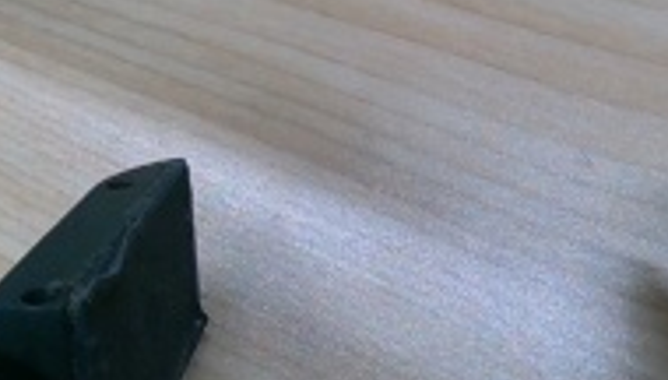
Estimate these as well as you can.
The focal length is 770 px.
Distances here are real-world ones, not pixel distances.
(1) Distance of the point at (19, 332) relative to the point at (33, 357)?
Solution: 0.2 centimeters.
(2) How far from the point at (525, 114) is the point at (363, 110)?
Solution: 2.6 centimeters.
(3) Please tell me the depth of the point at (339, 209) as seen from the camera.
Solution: 11.3 centimeters.
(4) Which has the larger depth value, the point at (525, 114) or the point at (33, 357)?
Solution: The point at (525, 114).
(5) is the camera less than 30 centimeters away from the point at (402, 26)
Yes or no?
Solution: Yes.
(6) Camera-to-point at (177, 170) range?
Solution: 8.9 centimeters.
